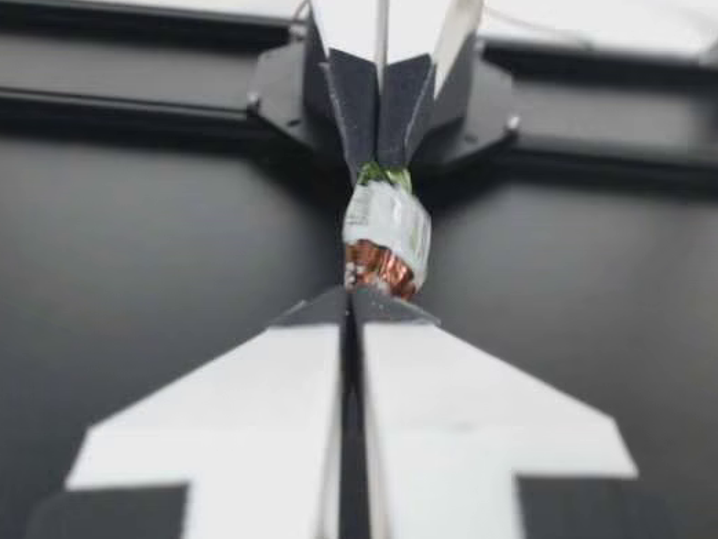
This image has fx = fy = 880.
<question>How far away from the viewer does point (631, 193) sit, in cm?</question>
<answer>About 61.1 centimetres from the camera.</answer>
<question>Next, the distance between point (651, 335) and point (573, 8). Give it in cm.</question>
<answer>My estimate is 45.8 centimetres.</answer>
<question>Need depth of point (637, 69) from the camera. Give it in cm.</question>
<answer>75.0 centimetres, roughly.</answer>
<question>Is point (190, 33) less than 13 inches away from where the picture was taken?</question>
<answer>No.</answer>
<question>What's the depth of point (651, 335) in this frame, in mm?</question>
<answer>Its depth is about 501 millimetres.</answer>
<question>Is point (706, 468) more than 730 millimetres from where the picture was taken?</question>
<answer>No.</answer>
